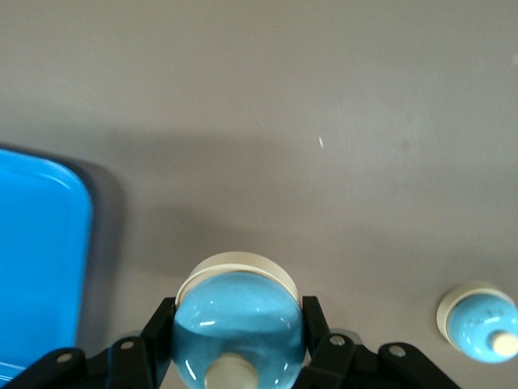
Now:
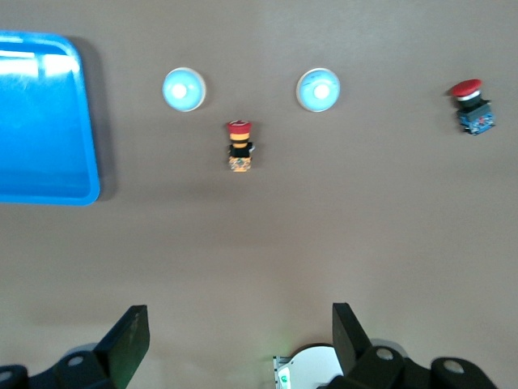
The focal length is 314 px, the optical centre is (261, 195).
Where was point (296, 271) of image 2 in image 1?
out of view
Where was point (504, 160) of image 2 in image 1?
out of view
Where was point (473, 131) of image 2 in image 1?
out of view
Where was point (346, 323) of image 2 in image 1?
on the gripper
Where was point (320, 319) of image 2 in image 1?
out of view
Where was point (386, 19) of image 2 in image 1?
out of view
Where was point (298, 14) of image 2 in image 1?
[468, 197]
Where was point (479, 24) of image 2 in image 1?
out of view
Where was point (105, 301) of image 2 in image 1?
out of view
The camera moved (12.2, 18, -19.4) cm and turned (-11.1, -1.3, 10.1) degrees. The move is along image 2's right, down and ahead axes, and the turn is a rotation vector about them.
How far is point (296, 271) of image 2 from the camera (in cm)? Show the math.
In image 1: out of view, so can't triangulate
Estimated depth ≈ 60.7 cm
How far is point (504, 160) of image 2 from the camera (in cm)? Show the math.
In image 1: out of view, so can't triangulate
Estimated depth ≈ 51.7 cm
